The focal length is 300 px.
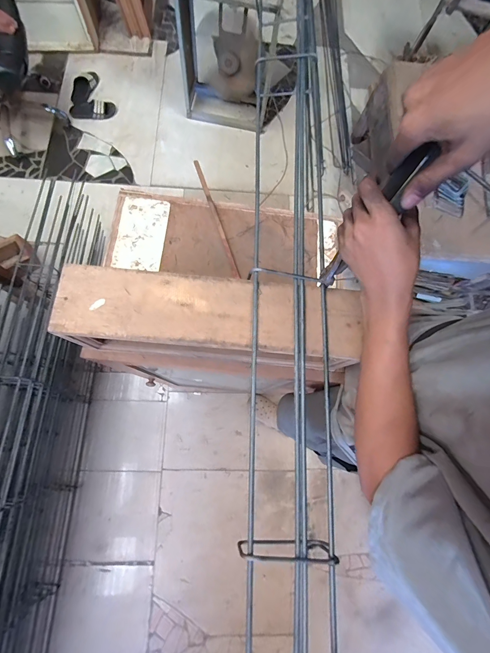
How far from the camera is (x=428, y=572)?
0.804 ft

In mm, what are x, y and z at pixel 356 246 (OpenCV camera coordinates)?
(122, -88, 329)

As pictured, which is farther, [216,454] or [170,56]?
[170,56]

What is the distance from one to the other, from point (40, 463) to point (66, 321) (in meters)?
1.055

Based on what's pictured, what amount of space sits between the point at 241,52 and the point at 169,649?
9.438 feet

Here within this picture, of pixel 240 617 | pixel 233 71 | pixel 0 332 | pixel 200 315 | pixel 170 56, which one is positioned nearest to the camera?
pixel 200 315

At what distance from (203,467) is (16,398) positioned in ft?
2.593

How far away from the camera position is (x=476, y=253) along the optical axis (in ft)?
4.207

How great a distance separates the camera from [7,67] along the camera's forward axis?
132.2 centimetres

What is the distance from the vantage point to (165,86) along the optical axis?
76.66 inches

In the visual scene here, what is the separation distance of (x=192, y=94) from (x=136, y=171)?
593mm

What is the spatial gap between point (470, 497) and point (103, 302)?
45.7 cm

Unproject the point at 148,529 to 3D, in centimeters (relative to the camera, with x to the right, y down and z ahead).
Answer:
(-42.0, 87.8, 128.5)

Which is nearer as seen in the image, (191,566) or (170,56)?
(191,566)

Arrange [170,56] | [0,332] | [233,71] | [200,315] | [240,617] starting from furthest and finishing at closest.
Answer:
1. [170,56]
2. [233,71]
3. [240,617]
4. [0,332]
5. [200,315]

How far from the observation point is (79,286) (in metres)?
0.423

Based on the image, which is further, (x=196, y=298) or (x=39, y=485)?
(x=39, y=485)

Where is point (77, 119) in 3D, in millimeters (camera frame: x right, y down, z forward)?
(-1017, -1257, 1771)

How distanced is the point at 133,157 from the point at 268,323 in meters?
1.794

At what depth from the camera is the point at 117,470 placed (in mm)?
1333

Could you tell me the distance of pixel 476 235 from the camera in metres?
1.284

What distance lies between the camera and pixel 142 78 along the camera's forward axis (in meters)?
1.843

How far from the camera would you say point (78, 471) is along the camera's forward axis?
4.265 ft
